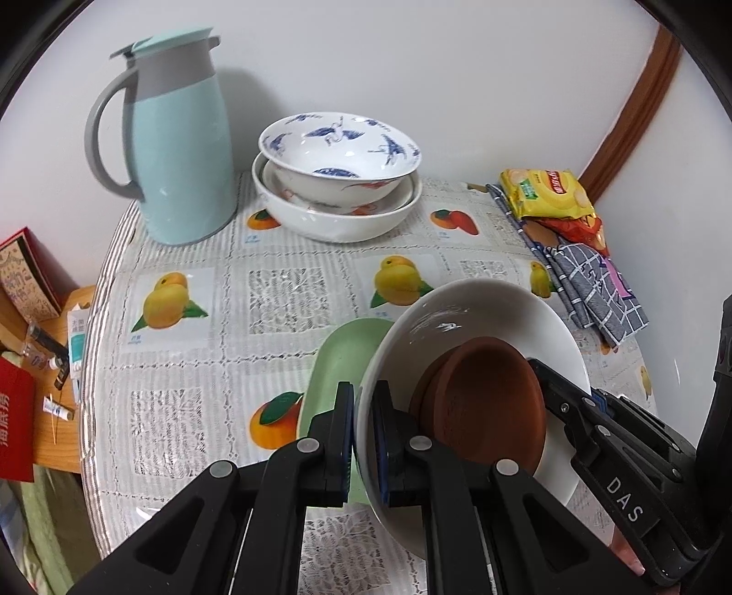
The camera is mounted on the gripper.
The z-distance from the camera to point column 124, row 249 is 253 millimeters.
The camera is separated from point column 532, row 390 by 115 millimeters.
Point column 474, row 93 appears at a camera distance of 315 millimeters.
